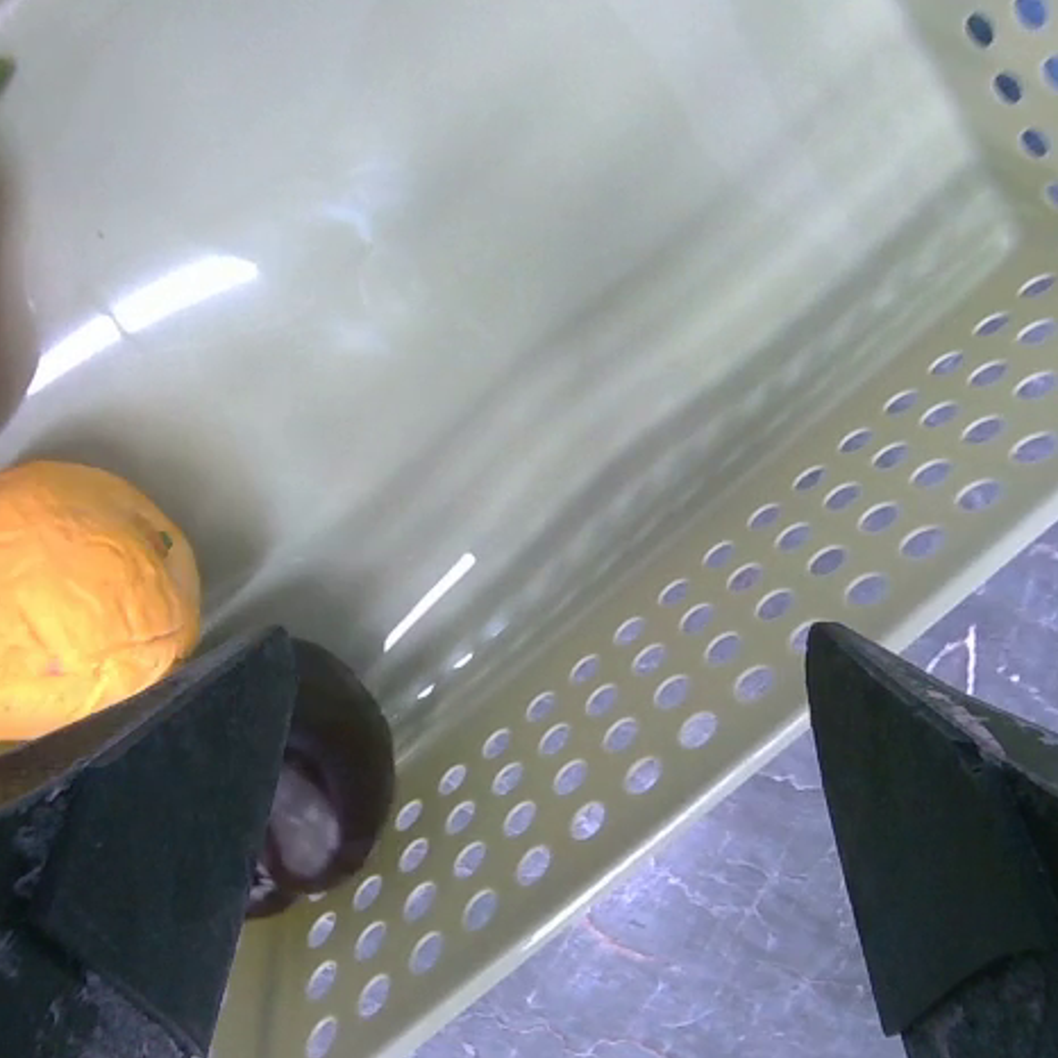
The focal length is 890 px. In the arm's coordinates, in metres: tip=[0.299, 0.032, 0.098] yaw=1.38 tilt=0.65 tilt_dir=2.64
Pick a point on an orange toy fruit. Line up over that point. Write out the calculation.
Orange toy fruit: pixel (37, 593)
Where the gripper would land: (474, 520)
Offset right in the image ~ -0.089 m
Offset up in the image ~ 0.004 m
Image right, in the arm's axes = (cos(yaw), sin(yaw)) = (cos(1.38), sin(1.38)) = (0.190, 0.982)
Image up, in the arm's axes = (-sin(yaw), cos(yaw)) = (-0.982, 0.190)
Move = offset right * image right + offset up * image up = -0.089 * (0.190, 0.982) + 0.004 * (-0.982, 0.190) = (-0.021, -0.087) m
Goal = tip + move = (0.299, 0.032) + (-0.021, -0.087) = (0.278, -0.055) m
Distance to move = sqrt((-0.021)**2 + (-0.087)**2) = 0.089 m
Lined up before moving (within 0.02 m)? 0.089 >= 0.02, so no
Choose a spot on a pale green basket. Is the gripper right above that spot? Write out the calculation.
Pale green basket: pixel (693, 321)
Where the gripper would land: (474, 520)
Offset right in the image ~ 0.057 m
Offset up in the image ~ 0.050 m
Image right, in the arm's axes = (cos(yaw), sin(yaw)) = (cos(1.38), sin(1.38)) = (0.190, 0.982)
Image up, in the arm's axes = (-sin(yaw), cos(yaw)) = (-0.982, 0.190)
Move = offset right * image right + offset up * image up = 0.057 * (0.190, 0.982) + 0.050 * (-0.982, 0.190) = (-0.038, 0.065) m
Goal = tip + move = (0.299, 0.032) + (-0.038, 0.065) = (0.261, 0.097) m
Distance to move = sqrt((-0.038)**2 + 0.065**2) = 0.075 m
Lined up (within 0.02 m)? 0.075 >= 0.02, so no
